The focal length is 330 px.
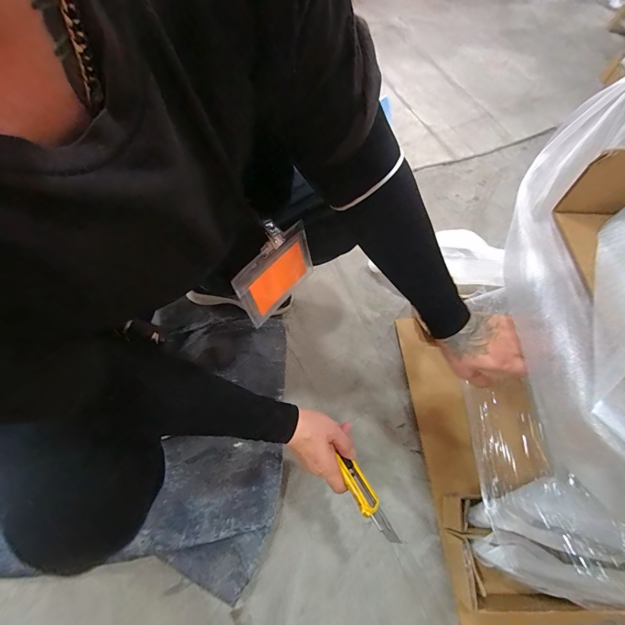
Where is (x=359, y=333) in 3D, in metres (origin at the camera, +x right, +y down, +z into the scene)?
(0.115, 0.050, 0.792)

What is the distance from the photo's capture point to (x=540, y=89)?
1.191 m

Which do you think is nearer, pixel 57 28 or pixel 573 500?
pixel 57 28

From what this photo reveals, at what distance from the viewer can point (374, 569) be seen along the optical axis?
1.963 feet

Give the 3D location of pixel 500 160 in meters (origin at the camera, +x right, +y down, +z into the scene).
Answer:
(0.588, -0.476, 1.025)

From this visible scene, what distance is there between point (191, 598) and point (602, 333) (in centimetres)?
73.7

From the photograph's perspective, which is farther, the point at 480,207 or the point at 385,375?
the point at 480,207

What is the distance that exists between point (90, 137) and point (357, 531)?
0.689 m

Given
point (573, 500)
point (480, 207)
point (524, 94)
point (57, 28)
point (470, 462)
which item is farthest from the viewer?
point (524, 94)

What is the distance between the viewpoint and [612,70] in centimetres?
119.2

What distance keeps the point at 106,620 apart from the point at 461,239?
95.3 cm

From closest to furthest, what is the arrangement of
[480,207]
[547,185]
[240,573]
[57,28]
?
[57,28], [547,185], [240,573], [480,207]

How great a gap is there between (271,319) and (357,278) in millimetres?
245

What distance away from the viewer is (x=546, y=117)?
1.105 m

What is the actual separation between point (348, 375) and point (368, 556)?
33.6cm

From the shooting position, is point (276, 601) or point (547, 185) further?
point (276, 601)

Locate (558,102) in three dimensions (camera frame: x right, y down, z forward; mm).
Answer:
(854, -728, 1137)

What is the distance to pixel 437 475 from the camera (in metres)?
0.670

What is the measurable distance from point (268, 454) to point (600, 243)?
1.978 feet

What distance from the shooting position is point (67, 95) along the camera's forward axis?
16.5 centimetres

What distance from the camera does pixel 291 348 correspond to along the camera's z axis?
0.769 m

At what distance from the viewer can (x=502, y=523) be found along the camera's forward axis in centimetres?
53.2

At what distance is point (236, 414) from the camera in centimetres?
41.7
